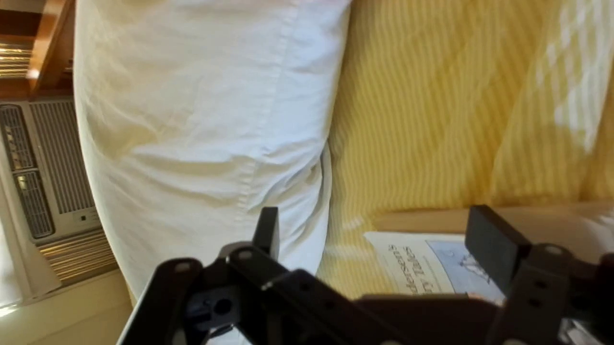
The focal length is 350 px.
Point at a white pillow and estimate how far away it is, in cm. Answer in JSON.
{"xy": [205, 74], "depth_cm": 30.7}
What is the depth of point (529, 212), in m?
0.249
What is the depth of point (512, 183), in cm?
26.9
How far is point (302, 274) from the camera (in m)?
0.097
